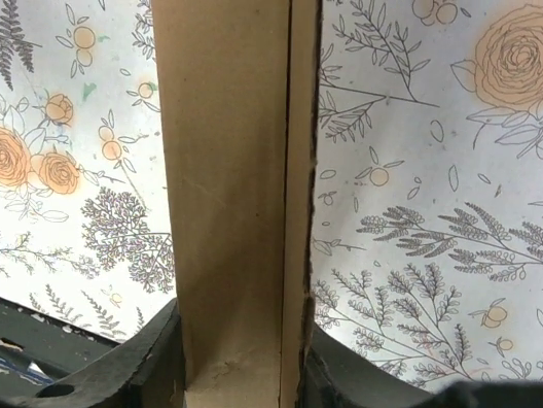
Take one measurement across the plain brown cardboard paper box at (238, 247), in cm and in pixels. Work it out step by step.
Real size ≈ 3.3 cm
Opposite edges: (174, 247), (306, 247)
Size in the image = 306 - 174 = 132 px
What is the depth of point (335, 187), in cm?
23.4
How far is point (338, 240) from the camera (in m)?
0.25
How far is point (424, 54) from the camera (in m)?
0.20
